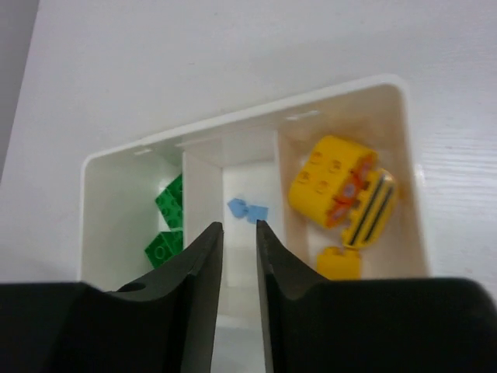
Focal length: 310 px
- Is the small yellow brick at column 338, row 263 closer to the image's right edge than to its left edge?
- Yes.
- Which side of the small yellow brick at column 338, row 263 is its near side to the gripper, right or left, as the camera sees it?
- Left.
